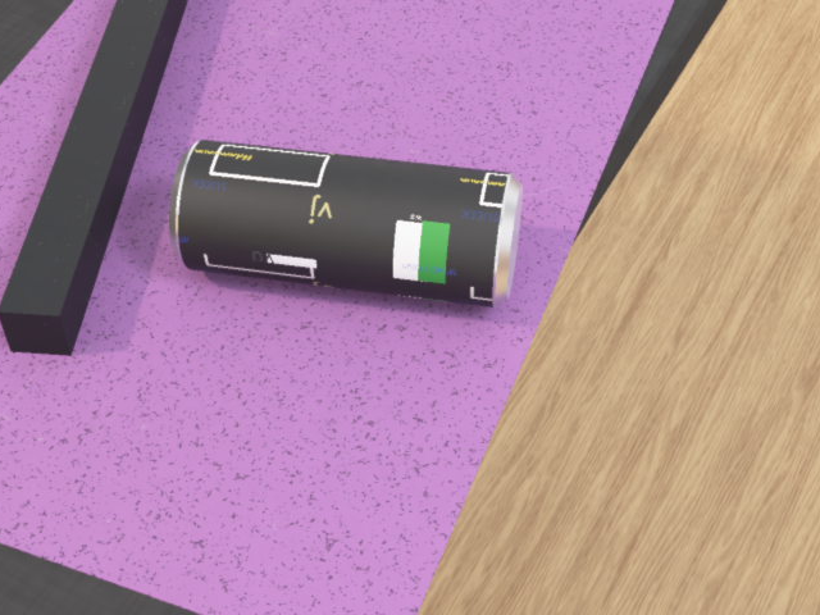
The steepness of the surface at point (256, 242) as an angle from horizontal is 71 deg.
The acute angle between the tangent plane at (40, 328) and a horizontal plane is 90 deg.
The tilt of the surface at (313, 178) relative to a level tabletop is 9 deg.
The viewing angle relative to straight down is 42 deg.
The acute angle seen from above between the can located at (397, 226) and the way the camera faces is 79 deg.
